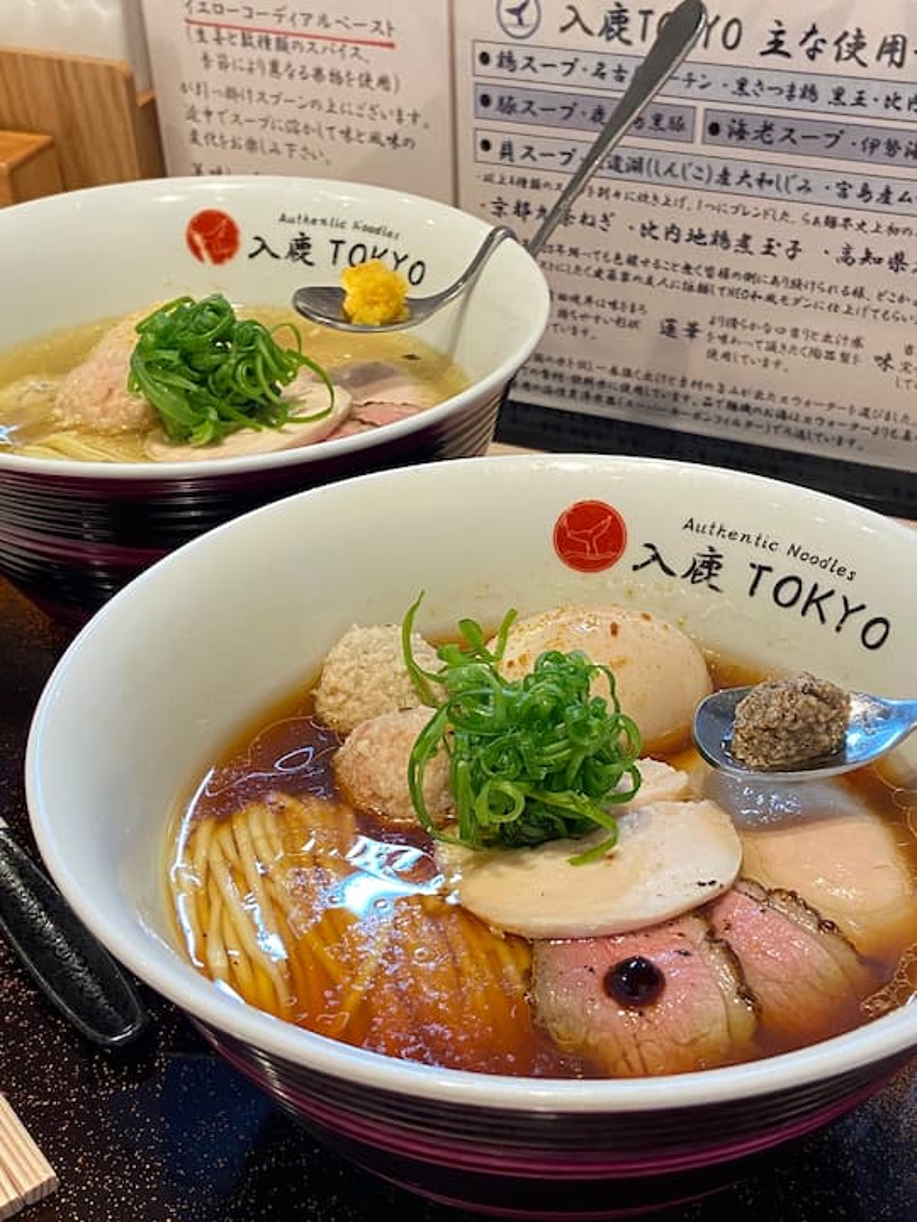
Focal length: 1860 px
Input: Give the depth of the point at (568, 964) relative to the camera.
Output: 16.0 in
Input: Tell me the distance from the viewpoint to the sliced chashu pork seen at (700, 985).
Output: 15.7 in
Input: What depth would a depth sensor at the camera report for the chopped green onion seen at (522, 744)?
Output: 16.5 in
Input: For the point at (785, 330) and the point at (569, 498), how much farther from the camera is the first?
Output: 4.9 in
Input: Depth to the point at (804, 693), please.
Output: 17.4 in
